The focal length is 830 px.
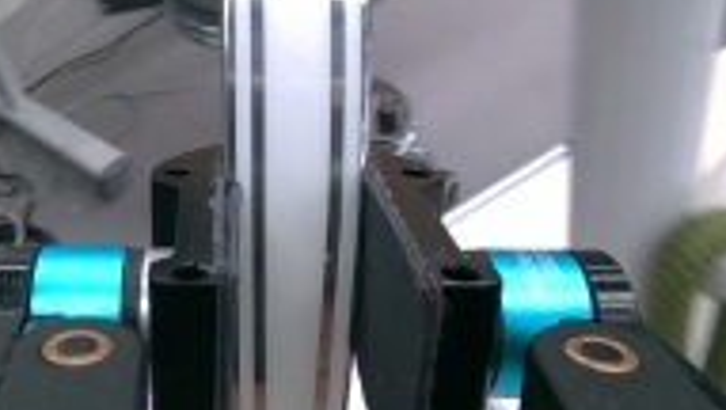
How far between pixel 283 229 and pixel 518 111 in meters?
1.498

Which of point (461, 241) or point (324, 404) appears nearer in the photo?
point (324, 404)

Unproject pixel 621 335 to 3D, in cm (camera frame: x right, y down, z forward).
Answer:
(2.2, 1.1, 7.8)

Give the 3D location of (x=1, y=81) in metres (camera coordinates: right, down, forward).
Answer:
(-0.763, -0.262, 1.636)

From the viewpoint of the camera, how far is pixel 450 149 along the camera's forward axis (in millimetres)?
1502

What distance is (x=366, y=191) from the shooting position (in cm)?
9.7

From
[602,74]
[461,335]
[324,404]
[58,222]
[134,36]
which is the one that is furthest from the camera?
[134,36]

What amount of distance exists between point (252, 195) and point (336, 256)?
1.2 cm

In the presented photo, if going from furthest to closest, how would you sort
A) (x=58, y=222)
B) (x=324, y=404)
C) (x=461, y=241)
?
(x=58, y=222)
(x=461, y=241)
(x=324, y=404)

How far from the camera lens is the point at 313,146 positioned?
0.094 meters

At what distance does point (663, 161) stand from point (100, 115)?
5.684 feet

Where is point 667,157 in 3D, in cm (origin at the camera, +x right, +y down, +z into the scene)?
(4.6, -0.7, 13.7)

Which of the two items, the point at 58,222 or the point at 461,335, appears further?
the point at 58,222

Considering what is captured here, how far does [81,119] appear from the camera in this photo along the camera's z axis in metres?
1.745

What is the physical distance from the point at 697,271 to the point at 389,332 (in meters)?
0.076

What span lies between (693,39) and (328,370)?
69 mm

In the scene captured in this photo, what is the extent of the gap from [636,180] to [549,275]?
6.1 centimetres

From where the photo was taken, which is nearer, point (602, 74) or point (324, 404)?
point (324, 404)

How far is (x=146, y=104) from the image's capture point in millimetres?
1750

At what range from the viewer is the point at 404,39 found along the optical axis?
1793mm

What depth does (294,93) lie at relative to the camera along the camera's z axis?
0.093 m

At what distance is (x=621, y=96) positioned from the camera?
0.130 m

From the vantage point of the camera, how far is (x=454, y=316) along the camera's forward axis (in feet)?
0.256
